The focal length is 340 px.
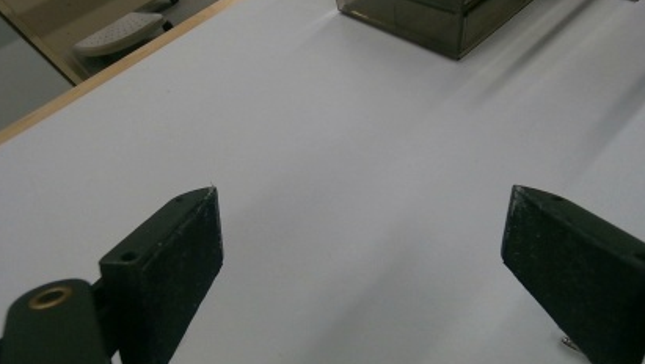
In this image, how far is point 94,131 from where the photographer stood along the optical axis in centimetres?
29.9

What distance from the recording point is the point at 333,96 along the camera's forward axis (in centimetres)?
25.3

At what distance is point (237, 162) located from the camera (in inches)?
9.32

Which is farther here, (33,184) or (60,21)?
(60,21)

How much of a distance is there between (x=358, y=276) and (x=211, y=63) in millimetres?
248

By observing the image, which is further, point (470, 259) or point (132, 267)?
point (470, 259)

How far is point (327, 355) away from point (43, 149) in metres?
0.309

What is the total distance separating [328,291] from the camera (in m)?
0.171

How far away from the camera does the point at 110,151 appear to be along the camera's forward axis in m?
0.277

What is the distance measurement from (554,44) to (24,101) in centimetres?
142.2

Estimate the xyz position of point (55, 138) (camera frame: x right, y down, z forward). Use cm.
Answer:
(-24.0, -3.9, 30.6)

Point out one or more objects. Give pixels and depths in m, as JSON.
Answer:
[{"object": "smoky translucent plastic box", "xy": [440, 19], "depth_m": 0.230}]

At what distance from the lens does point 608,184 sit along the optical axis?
0.169 m

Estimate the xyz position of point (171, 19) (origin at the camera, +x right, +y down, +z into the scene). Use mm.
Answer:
(-778, -840, 1759)

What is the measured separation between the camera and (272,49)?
1.008 feet

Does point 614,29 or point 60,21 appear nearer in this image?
point 614,29

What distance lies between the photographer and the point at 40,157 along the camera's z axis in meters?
0.295

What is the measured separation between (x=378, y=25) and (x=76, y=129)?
11.15 inches
